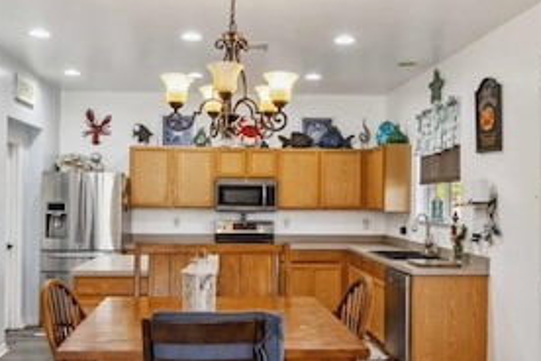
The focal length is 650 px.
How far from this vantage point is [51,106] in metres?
6.95

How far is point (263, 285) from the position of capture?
12.9 ft

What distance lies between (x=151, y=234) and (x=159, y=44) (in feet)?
9.27

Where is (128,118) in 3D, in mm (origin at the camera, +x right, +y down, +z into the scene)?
(-1631, -691, 7359)

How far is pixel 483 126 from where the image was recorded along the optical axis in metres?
5.01

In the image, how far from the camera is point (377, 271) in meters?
5.95

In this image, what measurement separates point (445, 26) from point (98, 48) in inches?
106

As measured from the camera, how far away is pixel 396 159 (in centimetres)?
683

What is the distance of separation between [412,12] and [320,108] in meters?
3.26

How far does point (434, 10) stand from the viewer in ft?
14.4

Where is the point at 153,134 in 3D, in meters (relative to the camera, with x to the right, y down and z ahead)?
(-1.34, -0.51, 7.38)

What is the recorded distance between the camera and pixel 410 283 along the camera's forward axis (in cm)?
496

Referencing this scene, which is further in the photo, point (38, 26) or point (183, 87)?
point (38, 26)

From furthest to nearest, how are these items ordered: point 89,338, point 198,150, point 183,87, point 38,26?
point 198,150 → point 38,26 → point 183,87 → point 89,338

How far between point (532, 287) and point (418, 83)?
9.45 feet

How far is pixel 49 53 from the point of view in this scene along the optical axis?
550 cm

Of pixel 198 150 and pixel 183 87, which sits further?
pixel 198 150

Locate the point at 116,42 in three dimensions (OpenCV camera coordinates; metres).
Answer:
(-1.22, -1.07, 5.10)

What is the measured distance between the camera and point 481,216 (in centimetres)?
511

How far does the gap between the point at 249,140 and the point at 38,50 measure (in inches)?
103

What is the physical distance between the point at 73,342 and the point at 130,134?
16.9 feet

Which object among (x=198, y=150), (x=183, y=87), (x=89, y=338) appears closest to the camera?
(x=89, y=338)

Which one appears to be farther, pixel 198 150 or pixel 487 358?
pixel 198 150
